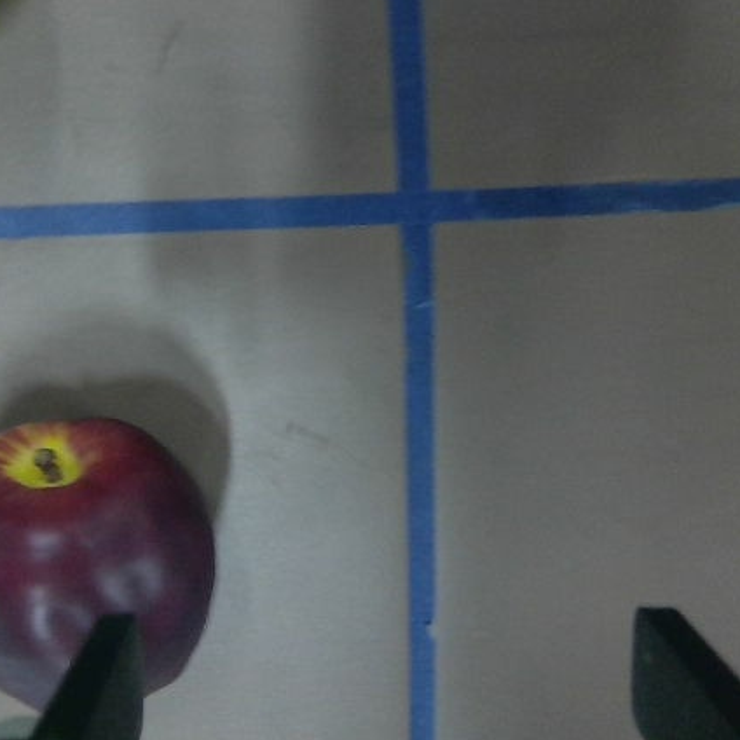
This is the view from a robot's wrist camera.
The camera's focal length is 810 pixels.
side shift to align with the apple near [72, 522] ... Left: 8 centimeters.
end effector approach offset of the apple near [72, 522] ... 5 centimeters.
